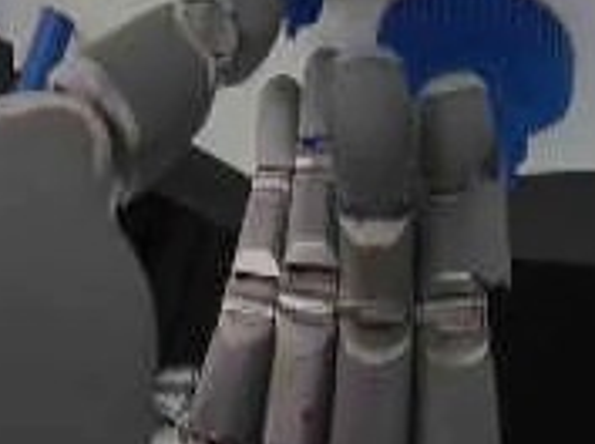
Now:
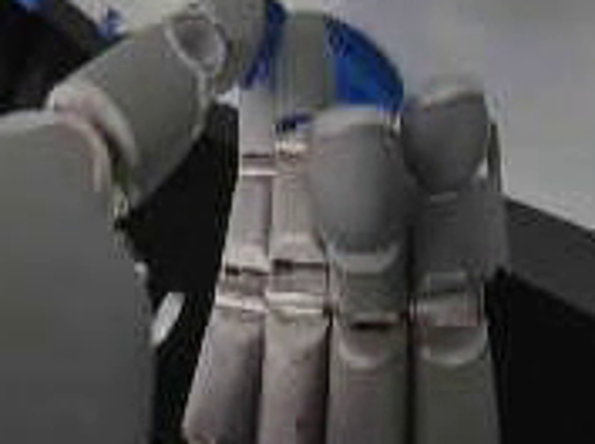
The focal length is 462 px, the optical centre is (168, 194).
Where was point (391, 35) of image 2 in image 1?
out of view
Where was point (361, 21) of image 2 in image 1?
out of view
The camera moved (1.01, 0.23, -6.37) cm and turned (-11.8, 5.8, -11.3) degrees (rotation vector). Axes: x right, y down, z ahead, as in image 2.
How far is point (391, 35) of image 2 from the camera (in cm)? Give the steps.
In image 1: out of view, so can't triangulate
Depth ≈ 15.8 cm
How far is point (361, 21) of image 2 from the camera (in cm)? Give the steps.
In image 1: out of view, so can't triangulate
Depth ≈ 16.3 cm
